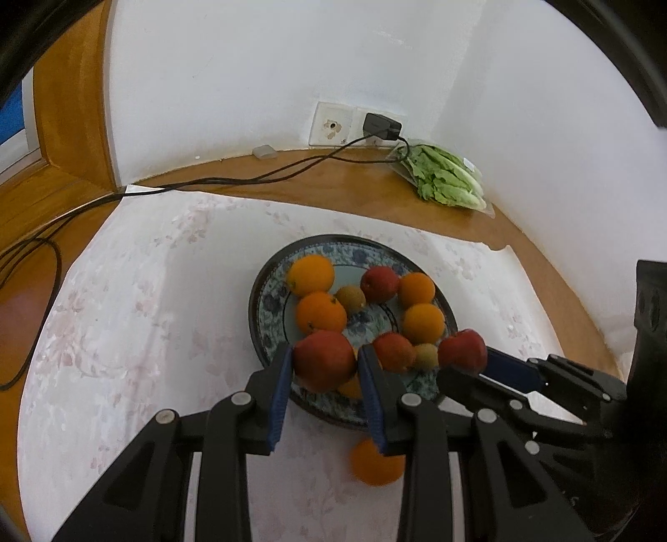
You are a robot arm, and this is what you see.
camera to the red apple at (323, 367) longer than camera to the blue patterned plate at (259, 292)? no
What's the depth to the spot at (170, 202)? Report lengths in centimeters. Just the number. 24.9
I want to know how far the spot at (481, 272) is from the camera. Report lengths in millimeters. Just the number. 304
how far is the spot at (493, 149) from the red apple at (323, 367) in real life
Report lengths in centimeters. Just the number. 69.3
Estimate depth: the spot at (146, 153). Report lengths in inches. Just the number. 10.0
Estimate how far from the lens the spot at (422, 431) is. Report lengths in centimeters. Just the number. 6.2
